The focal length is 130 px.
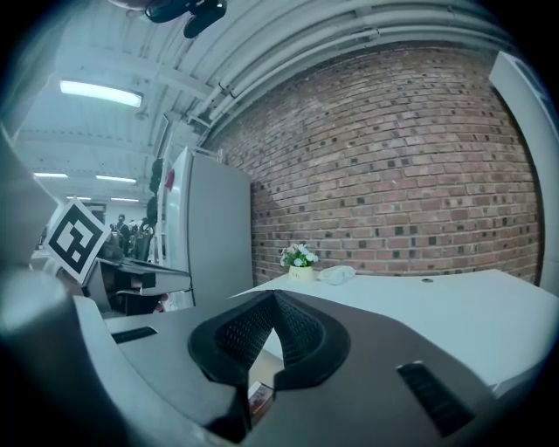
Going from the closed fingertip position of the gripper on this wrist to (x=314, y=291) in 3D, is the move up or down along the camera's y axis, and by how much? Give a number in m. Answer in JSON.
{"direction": "down", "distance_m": 0.222}

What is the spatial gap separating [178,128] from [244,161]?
4.183ft

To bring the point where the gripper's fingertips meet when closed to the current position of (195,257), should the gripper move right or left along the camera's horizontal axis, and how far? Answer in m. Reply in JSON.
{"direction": "left", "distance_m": 0.463}

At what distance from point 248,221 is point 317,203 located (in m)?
0.526

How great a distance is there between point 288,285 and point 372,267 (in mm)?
443

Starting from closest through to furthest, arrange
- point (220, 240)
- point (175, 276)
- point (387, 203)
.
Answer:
point (175, 276)
point (387, 203)
point (220, 240)

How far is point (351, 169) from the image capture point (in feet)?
2.138

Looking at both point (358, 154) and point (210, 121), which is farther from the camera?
point (210, 121)

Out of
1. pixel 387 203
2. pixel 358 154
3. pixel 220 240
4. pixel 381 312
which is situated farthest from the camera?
pixel 220 240

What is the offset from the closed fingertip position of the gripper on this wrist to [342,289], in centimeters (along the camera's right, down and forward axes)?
(26.9, 21.8, 37.8)

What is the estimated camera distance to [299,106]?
2.717 feet

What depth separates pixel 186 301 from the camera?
581 mm

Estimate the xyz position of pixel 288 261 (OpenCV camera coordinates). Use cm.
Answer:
(4.4, 18.3, 63.1)

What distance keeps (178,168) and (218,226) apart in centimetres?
43.9

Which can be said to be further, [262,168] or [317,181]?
[262,168]

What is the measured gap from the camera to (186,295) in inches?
22.96

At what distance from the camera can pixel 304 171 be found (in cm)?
81.8

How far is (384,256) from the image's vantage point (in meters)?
0.551

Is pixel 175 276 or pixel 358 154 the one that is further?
pixel 358 154

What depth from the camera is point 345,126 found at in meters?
0.652

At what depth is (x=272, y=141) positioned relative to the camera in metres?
0.973

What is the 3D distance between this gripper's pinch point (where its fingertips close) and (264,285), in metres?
0.523

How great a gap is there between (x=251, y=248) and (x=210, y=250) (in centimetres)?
33.5

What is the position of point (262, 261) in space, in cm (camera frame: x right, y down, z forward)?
(-13.6, 29.7, 101.7)

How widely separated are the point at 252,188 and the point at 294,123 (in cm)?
61.7

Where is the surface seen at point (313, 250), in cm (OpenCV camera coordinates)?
(20.4, 15.9, 78.1)

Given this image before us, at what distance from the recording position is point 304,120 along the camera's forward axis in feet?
2.651
